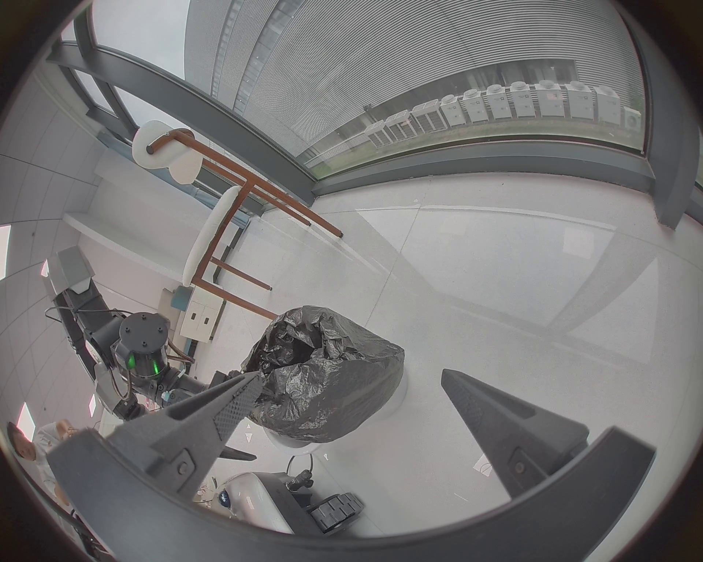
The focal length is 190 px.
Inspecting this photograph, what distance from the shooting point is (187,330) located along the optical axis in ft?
5.16

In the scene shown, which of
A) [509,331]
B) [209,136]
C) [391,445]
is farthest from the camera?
[209,136]

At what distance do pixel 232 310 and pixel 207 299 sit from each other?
1.464ft

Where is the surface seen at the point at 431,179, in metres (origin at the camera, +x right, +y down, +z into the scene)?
(0.265, -0.334, 0.536)

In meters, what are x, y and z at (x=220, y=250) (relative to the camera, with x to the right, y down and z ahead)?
(-2.065, -0.527, 2.696)

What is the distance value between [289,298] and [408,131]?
813mm

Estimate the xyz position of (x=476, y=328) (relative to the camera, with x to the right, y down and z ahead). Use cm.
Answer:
(24.5, 8.8, 31.8)

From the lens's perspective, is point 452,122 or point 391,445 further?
point 452,122

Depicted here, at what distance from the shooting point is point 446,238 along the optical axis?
17.03 inches

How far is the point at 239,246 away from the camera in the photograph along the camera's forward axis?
2.42 m

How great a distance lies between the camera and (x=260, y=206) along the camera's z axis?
2.10 m

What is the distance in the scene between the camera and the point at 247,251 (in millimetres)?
1868

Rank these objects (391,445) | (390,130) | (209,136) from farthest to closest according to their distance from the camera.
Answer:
(209,136) > (390,130) > (391,445)

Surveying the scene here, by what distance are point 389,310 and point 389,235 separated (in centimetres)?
24.0

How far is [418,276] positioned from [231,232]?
3137 millimetres

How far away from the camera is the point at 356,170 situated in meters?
0.79

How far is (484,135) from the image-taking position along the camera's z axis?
0.38 meters

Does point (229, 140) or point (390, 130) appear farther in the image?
point (229, 140)

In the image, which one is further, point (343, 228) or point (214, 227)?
point (343, 228)

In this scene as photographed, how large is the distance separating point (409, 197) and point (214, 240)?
662 mm

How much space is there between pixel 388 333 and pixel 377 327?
0.04m

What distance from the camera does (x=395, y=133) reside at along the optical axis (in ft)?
1.81

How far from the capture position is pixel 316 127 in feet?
2.15
